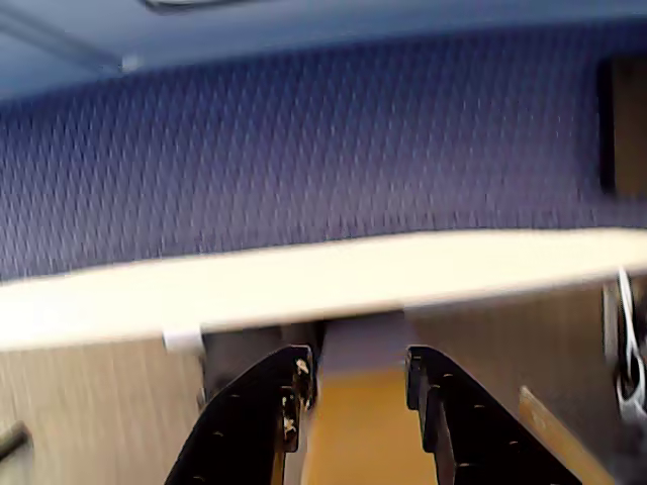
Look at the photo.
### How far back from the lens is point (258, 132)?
approximately 29.5 centimetres

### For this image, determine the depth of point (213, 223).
approximately 30.4 centimetres

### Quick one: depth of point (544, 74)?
approximately 28.5 centimetres

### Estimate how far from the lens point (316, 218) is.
approximately 30.1 centimetres

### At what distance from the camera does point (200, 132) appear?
approximately 29.6 centimetres

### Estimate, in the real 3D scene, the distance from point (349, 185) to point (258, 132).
approximately 4.7 centimetres

